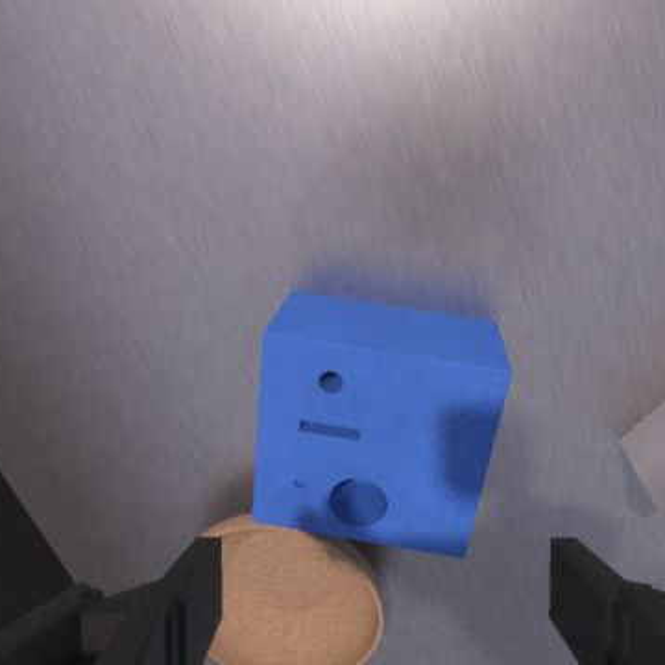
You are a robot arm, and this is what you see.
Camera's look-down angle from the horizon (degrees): 66°
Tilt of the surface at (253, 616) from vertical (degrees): 63°
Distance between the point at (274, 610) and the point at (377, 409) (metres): 0.23 m
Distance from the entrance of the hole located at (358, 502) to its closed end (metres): 0.04 m
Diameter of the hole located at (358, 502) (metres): 0.03 m
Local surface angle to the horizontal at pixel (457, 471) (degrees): 0°
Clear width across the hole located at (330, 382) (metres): 0.01 m
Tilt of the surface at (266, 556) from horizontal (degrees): 0°
